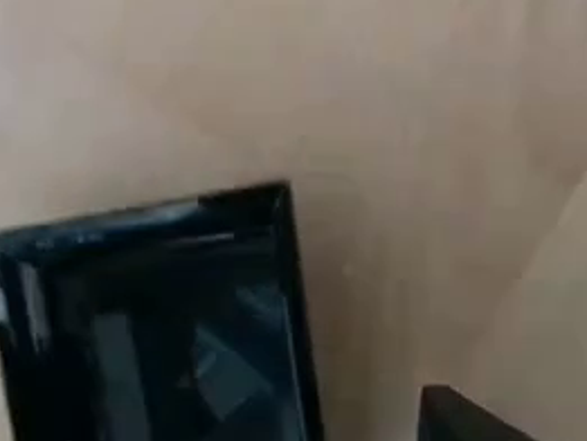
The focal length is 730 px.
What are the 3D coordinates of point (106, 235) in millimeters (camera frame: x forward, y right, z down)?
(119, -31, 3)

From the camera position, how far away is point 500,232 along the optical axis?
0.110 m

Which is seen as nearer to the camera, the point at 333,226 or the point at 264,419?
the point at 264,419

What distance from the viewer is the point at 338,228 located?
0.120 m

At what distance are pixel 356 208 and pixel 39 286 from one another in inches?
2.20

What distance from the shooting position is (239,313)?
0.121 m

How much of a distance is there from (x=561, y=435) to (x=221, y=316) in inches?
2.22

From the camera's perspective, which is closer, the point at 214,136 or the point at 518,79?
the point at 518,79

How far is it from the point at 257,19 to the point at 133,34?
0.082 ft

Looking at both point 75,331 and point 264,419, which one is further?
point 75,331

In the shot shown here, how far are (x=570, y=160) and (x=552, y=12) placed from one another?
21mm

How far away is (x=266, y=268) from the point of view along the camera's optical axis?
0.388 ft

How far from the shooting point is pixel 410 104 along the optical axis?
0.115 metres

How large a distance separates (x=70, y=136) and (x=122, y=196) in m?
0.017

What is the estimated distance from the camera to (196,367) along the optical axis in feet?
0.404

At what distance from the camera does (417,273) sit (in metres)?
0.115

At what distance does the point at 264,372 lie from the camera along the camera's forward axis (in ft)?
0.394

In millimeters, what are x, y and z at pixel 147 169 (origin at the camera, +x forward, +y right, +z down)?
(135, -27, -9)

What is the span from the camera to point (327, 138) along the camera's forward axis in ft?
0.396

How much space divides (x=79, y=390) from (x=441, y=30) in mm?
85

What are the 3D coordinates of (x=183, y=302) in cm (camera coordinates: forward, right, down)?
(12.3, -1.9, 1.4)
